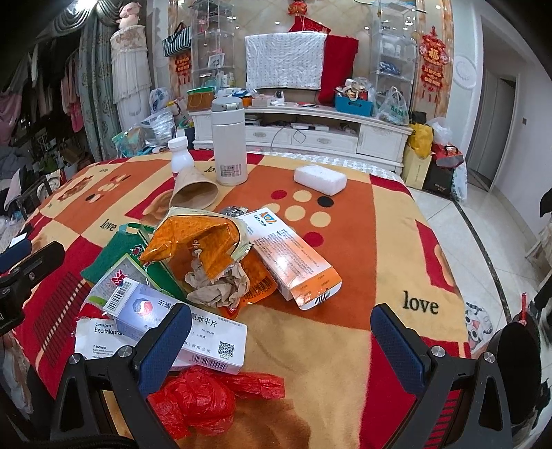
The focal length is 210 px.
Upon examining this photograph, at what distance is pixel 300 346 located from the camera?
183mm

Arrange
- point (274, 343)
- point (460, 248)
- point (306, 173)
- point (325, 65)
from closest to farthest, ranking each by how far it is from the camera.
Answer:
point (274, 343) < point (306, 173) < point (460, 248) < point (325, 65)

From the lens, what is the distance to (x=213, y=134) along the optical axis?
1.115 ft

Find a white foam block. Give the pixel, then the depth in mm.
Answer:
(318, 179), 363 mm

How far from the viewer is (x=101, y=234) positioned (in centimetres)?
30.0

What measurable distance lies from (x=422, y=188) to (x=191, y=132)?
7.194 ft

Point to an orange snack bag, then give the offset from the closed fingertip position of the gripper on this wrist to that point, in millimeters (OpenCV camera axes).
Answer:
(204, 241), offset (-62, -39, 41)

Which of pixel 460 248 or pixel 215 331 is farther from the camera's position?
pixel 460 248

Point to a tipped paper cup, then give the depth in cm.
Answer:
[194, 193], 36.4 cm

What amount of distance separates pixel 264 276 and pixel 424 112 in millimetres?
2131

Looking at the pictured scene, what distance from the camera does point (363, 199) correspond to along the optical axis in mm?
367

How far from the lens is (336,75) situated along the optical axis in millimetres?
1350

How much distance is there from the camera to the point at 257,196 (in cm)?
37.0

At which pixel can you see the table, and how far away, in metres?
[345,345], 0.182 metres

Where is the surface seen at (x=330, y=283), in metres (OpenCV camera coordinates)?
(0.053, 0.039, 0.208)

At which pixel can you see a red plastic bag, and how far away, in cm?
(206,397), 11.5 cm

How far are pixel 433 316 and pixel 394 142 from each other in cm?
166.0

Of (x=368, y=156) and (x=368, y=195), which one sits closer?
(x=368, y=195)

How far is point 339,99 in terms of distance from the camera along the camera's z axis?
1314mm

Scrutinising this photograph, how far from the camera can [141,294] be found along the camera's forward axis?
0.508ft

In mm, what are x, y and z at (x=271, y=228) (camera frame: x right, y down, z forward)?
(-8, -21, 265)

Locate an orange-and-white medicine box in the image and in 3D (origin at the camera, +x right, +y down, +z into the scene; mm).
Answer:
[293,259], at (17, 15, 227)

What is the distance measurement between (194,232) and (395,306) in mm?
221
